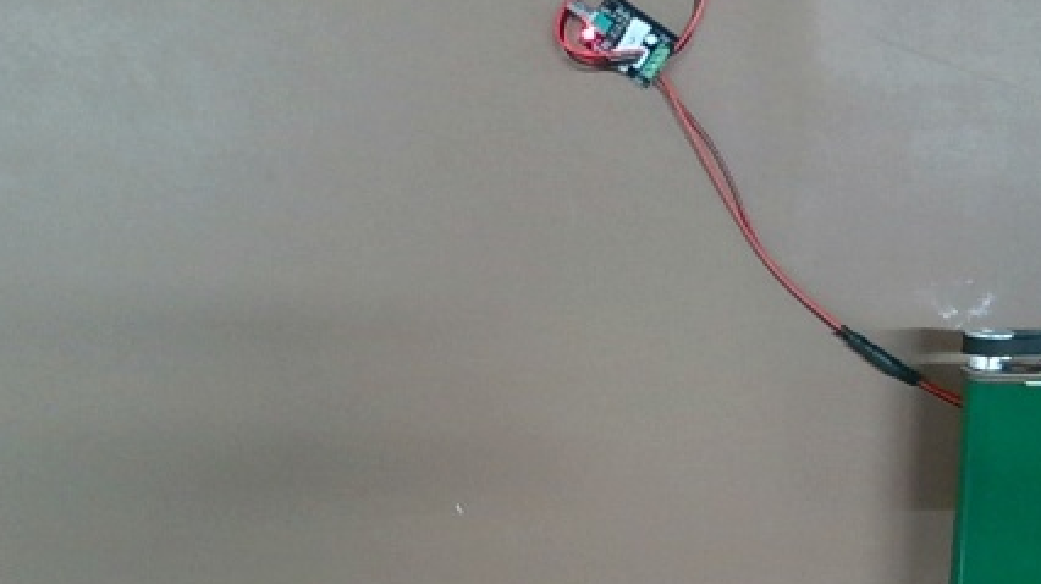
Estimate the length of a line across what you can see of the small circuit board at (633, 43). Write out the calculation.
True span ≈ 5.1 cm
Edge pixels: (591, 14), (663, 65)
Apparent span = √((663 - 591)² + (65 - 14)²) = 88 px
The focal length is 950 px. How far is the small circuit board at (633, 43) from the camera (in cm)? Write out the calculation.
Distance = focal length · true span / apparent span = 950 · 5.1 / 88 = 55.1 cm
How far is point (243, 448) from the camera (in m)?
0.596
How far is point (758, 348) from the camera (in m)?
0.592
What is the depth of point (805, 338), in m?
0.591
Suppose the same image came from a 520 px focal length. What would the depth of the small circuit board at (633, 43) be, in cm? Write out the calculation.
Distance = focal length · true span / apparent span = 520 · 5.1 / 88 = 30.1 cm
